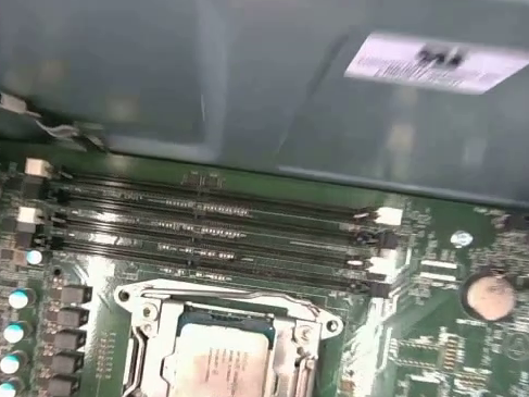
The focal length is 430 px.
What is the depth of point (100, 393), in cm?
19.8
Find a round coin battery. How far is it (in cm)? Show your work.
Position in the image: (490, 297)
Edge pixels: (473, 280), (508, 315)
Size in pixels = √((508 - 473)² + (315 - 280)²) = 49 px
Actual size ≈ 2.2 cm
Distance from the camera = focal length × actual size / size in pixels = 430 × 2.2 / 49 = 19.3 cm
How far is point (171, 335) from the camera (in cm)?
19.1
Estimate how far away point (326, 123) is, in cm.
12.7
